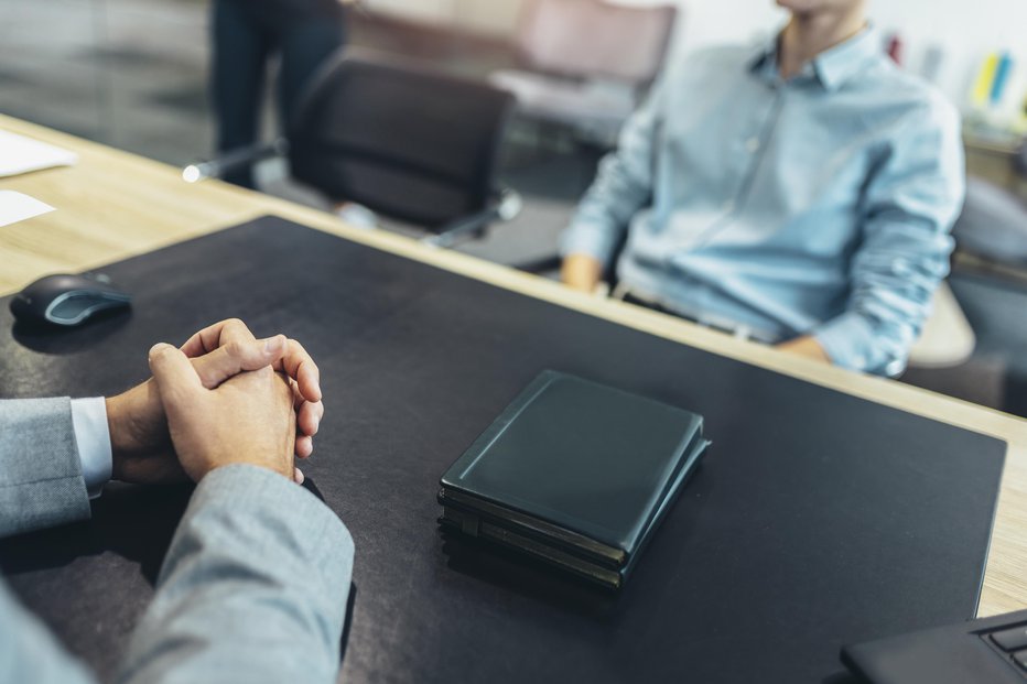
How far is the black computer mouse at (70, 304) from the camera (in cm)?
97.1
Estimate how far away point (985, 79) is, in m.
3.691
